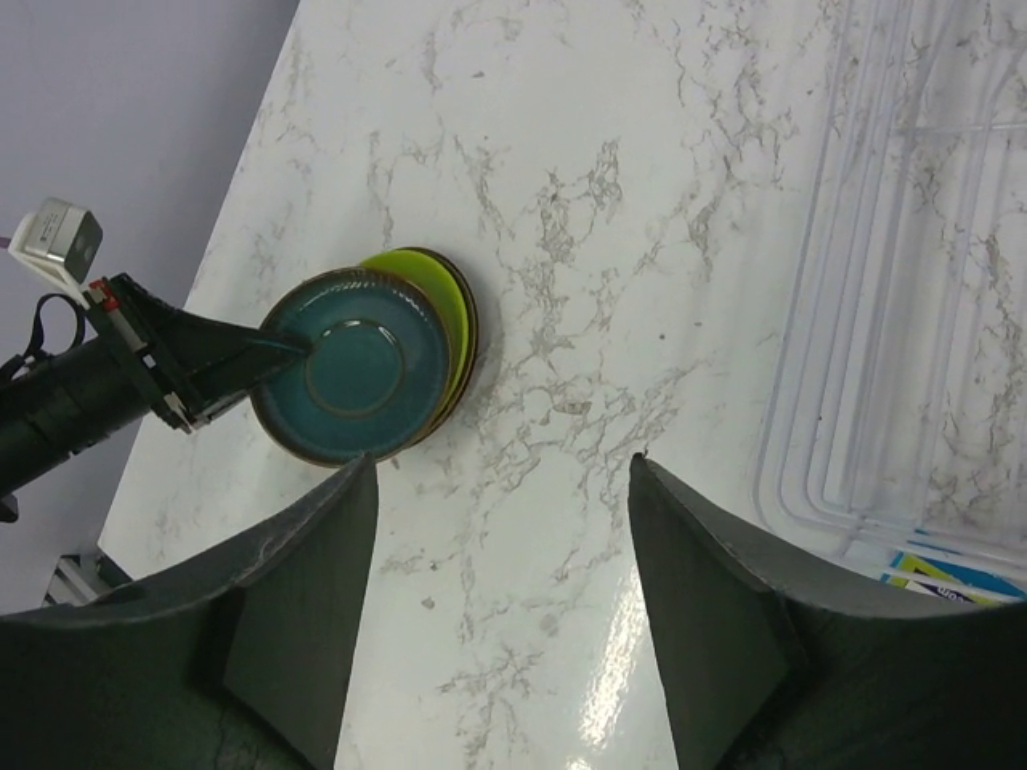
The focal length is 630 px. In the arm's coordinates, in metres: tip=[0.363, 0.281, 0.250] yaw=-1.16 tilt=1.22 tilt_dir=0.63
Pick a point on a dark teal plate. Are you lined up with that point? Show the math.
Dark teal plate: pixel (365, 392)
Spot straight below the gripper: (721, 529)
Error right in the image ≈ -0.216 m
Error up in the image ≈ 0.098 m
Image right, in the arm's axes = (cos(yaw), sin(yaw)) = (cos(-1.16), sin(-1.16)) = (0.399, -0.917)
Image up, in the arm's axes = (-sin(yaw), cos(yaw)) = (0.917, 0.399)
Move = error right × image right + error up × image up = -0.216 × (0.399, -0.917) + 0.098 × (0.917, 0.399) = (0.004, 0.237) m
Goal = tip + move = (0.363, 0.281) + (0.004, 0.237) = (0.367, 0.518) m
Distance to move = √(0.004² + 0.237²) = 0.237 m
Lined up (within 0.02 m)? 0.237 ≥ 0.02, so no
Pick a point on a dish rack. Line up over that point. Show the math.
Dish rack: pixel (893, 453)
Spot straight below the gripper: (721, 529)
Error right in the image ≈ 0.087 m
Error up in the image ≈ 0.033 m
Image right, in the arm's axes = (cos(yaw), sin(yaw)) = (cos(-1.16), sin(-1.16)) = (0.399, -0.917)
Image up, in the arm's axes = (-sin(yaw), cos(yaw)) = (0.917, 0.399)
Move = error right × image right + error up × image up = 0.087 × (0.399, -0.917) + 0.033 × (0.917, 0.399) = (0.065, -0.067) m
Goal = tip + move = (0.363, 0.281) + (0.065, -0.067) = (0.428, 0.214) m
Distance to move = √(0.065² + (-0.067)²) = 0.093 m
Lined up already (within 0.02 m)? 0.093 ≥ 0.02, so no
